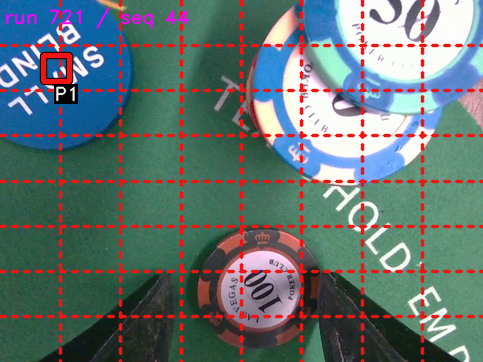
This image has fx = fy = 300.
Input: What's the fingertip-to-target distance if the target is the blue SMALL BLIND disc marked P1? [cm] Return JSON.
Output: {"value_cm": 8.9}
